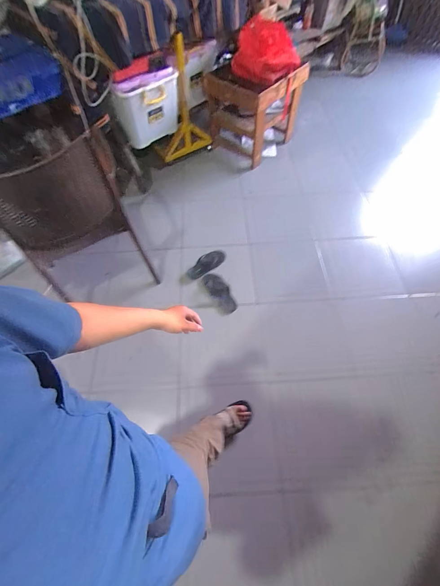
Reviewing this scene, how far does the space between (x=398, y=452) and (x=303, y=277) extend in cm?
105.6

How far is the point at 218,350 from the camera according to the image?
132.5cm

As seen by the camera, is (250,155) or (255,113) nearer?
(255,113)

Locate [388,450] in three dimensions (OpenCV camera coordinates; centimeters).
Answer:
(68.3, 63.9, 111.4)

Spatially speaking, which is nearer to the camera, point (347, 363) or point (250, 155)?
point (347, 363)

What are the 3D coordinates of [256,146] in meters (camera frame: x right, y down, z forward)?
(0.264, -1.068, 2.011)

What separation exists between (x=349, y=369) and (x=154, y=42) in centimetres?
173.8

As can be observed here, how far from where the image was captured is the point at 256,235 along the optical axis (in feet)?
5.675

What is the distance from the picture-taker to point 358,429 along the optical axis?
1156 millimetres

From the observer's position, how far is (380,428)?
1.150 meters

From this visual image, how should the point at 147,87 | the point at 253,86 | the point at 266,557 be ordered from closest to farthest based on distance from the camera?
the point at 266,557, the point at 147,87, the point at 253,86

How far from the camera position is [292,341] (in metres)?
1.338

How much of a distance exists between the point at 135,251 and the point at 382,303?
54.58 inches

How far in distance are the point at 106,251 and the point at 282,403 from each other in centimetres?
124.1

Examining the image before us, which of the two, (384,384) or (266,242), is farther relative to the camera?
(266,242)

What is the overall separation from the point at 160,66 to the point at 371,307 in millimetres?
1639

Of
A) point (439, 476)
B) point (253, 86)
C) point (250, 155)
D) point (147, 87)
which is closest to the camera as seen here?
point (439, 476)

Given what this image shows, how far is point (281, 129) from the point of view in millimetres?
2021

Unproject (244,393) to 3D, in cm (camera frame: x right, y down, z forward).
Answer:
(10.8, 45.3, 124.2)

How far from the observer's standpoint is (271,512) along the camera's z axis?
3.283ft

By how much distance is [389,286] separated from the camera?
1506 millimetres

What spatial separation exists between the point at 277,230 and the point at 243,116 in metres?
0.803

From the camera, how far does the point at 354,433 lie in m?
1.152
